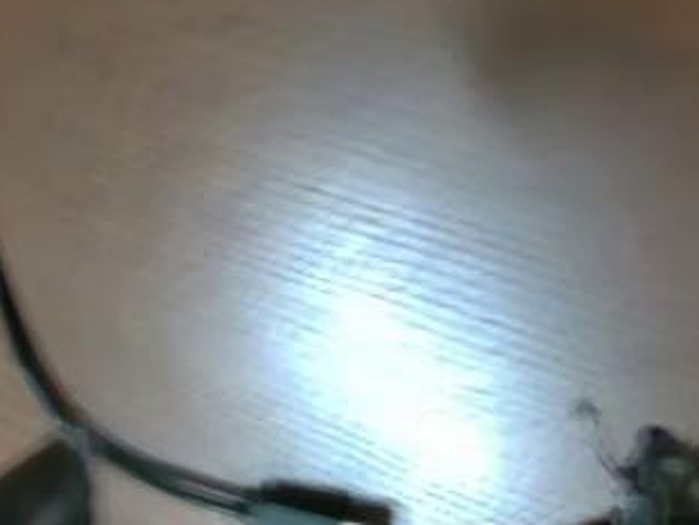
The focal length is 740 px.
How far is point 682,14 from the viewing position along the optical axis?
139 mm

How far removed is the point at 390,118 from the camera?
0.165 meters

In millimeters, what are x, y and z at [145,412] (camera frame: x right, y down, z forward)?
(-62, 45, 222)

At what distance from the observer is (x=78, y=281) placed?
0.698 ft

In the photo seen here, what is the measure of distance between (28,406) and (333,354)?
0.113m

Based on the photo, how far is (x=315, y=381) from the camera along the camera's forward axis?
0.197m

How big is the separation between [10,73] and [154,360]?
0.291 feet

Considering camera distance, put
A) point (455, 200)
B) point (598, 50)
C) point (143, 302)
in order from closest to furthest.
point (598, 50) < point (455, 200) < point (143, 302)

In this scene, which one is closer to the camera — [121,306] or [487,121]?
[487,121]

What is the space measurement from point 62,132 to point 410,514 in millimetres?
140

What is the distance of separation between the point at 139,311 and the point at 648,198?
5.39 inches

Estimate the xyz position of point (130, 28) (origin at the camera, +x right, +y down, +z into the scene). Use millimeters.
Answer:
(-54, -58, 179)

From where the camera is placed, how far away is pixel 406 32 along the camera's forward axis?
0.157 metres

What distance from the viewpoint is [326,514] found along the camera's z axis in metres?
0.212

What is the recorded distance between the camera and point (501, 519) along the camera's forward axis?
0.633 feet

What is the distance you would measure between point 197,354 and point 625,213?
4.69 inches

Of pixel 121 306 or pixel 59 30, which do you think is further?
pixel 121 306

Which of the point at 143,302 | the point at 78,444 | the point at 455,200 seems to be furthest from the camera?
the point at 78,444

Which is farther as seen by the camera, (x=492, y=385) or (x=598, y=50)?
(x=492, y=385)

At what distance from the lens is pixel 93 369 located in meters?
0.223

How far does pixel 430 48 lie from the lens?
0.157 metres

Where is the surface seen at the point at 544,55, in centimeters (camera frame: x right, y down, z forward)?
(4.0, -4.3, 15.0)

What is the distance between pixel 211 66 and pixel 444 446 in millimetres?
112
